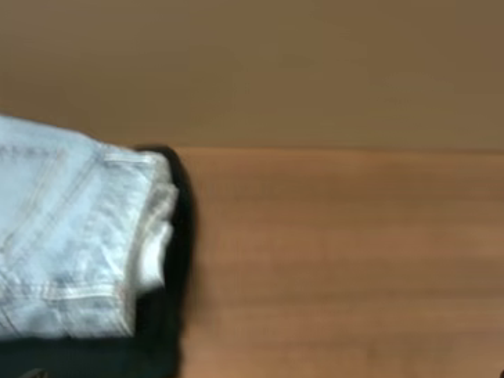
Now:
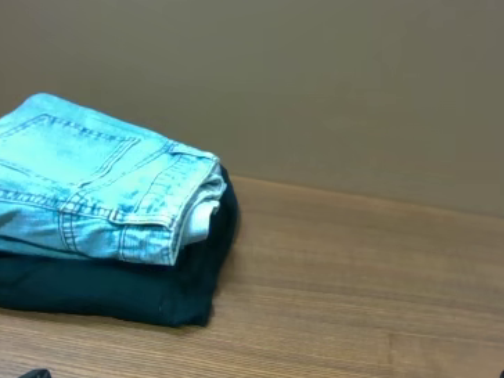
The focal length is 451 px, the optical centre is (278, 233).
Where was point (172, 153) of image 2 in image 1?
[104, 162]
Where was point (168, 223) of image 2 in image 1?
[112, 291]
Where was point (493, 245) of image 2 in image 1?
[472, 198]
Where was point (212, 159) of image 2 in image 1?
[151, 166]
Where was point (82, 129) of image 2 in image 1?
out of view
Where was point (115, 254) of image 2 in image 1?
[63, 333]
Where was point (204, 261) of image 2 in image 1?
[163, 305]
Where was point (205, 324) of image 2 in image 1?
[177, 376]
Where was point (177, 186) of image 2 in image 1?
[115, 226]
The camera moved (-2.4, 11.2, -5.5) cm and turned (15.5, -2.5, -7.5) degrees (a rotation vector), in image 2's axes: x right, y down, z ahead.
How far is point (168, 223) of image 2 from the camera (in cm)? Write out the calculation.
In image 1: (112, 291)
Lens distortion: small
With the camera's turn undone = (112, 291) rotated by (-15.5, 2.5, 7.5) degrees = (109, 397)
Parallax in y = 397 − 223 = 174 px
Pixels from centre = 397 − 233 = 164 px
Depth = (focal length × move down − pixels from centre × move ahead) ÷ parallax = (451 × 11.2 − 164 × (-5.5)) ÷ 174 = (5051.2 − (-902)) ÷ 174 = 5953.2 ÷ 174 = 34.2 cm
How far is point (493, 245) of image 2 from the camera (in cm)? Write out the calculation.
In image 1: (472, 198)
Lens distortion: small
With the camera's turn undone = (472, 198) rotated by (-15.5, 2.5, 7.5) degrees = (496, 350)
Parallax in y = 350 − 245 = 105 px
Pixels from centre = 350 − 233 = 117 px
Depth = (focal length × move down − pixels from centre × move ahead) ÷ parallax = (451 × 11.2 − 117 × (-5.5)) ÷ 105 = (5051.2 − (-643.5)) ÷ 105 = 5694.7 ÷ 105 = 54.2 cm
